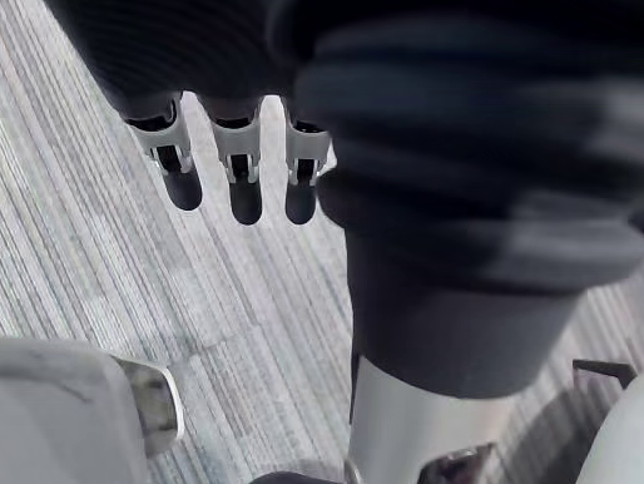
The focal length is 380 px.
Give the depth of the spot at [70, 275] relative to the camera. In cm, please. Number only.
39.7
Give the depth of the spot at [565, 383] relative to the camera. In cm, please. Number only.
78.2
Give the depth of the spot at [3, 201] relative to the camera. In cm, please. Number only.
39.0
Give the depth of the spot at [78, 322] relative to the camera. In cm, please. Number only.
38.8
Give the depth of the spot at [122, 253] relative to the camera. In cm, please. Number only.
42.9
